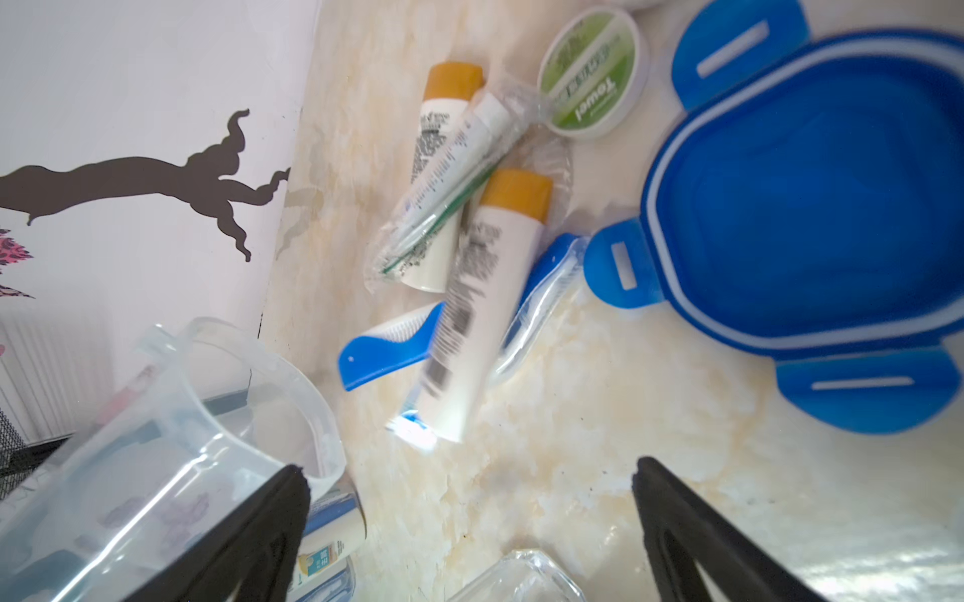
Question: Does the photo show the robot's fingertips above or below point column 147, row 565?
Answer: The robot's fingertips appear above point column 147, row 565 in the photo.

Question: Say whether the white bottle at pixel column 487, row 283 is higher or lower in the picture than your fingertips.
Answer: The white bottle at pixel column 487, row 283 is higher in the picture.

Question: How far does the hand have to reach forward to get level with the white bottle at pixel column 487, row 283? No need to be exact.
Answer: Counting only the direction the gripper points, the white bottle at pixel column 487, row 283 is ahead of the jaw tips by 0.09 m.

